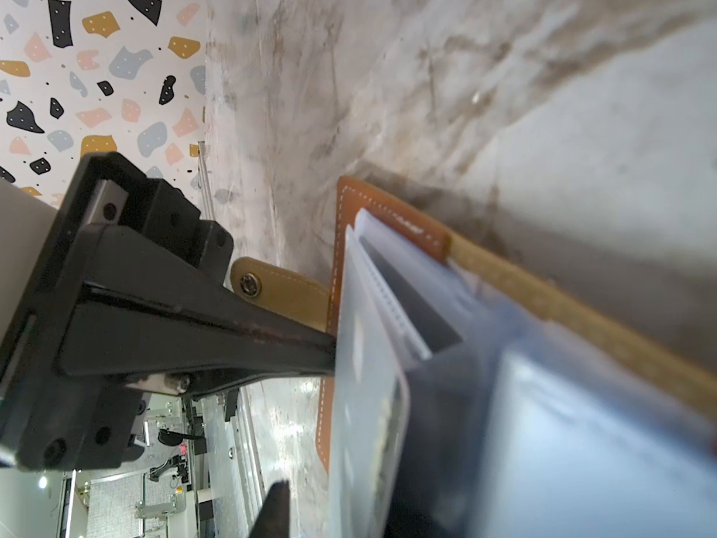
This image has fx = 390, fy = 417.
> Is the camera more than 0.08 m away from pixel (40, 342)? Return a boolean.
True
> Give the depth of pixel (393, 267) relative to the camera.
I'd estimate 8.5 cm.
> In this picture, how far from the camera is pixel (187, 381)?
Approximately 14.4 cm.
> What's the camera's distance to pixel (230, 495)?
Its depth is about 42.5 cm.
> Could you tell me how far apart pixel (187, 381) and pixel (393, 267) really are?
Somewhere around 10.2 cm.
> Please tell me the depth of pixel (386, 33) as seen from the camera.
That's 10.5 cm.
